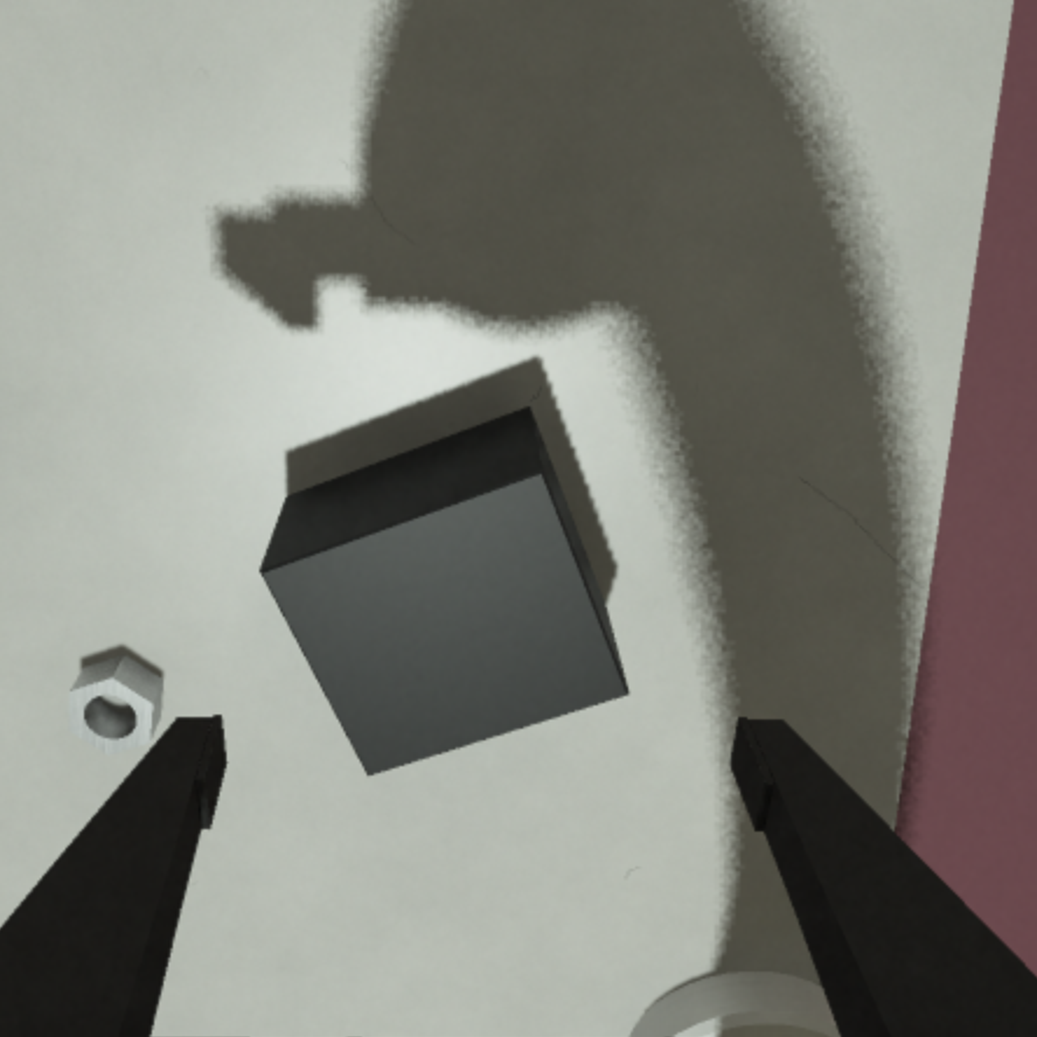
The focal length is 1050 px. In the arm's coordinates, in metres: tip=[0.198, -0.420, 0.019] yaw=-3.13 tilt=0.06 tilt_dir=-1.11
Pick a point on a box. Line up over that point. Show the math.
Box: pixel (444, 594)
Going straight down, the gripper lands at: (471, 527)
Error right in the image ≈ -0.006 m
Error up in the image ≈ -0.019 m
Image right, in the arm's axes = (cos(yaw), sin(yaw)) = (cos(-3.13), sin(-3.13)) = (-1.000, -0.012)
Image up, in the arm's axes = (-sin(yaw), cos(yaw)) = (0.012, -1.000)
Move = error right * image right + error up * image up = -0.006 * (-1.000, -0.012) + (-0.019) * (0.012, -1.000) = (0.006, 0.019) m
New position = tip + move = (0.198, -0.420) + (0.006, 0.019) = (0.204, -0.401) m
Distance to move = sqrt(0.006^2 + 0.019^2) = 0.01992 m
Lined up already (within 0.02 m)? 0.01992 < 0.02, so yes
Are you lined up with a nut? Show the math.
Nut: pixel (113, 722)
Going straight down, the gripper lands at: (471, 527)
Error right in the image ≈ -0.112 m
Error up in the image ≈ -0.092 m
Image right, in the arm's axes = (cos(yaw), sin(yaw)) = (cos(-3.13), sin(-3.13)) = (-1.000, -0.012)
Image up, in the arm's axes = (-sin(yaw), cos(yaw)) = (0.012, -1.000)
Move = error right * image right + error up * image up = -0.112 * (-1.000, -0.012) + (-0.092) * (0.012, -1.000) = (0.111, 0.093) m
New position = tip + move = (0.198, -0.420) + (0.111, 0.093) = (0.309, -0.327) m
Distance to move = sqrt(0.111^2 + 0.093^2) = 0.145 m
Lined up (within 0.02 m)? 0.145 >= 0.02, so no
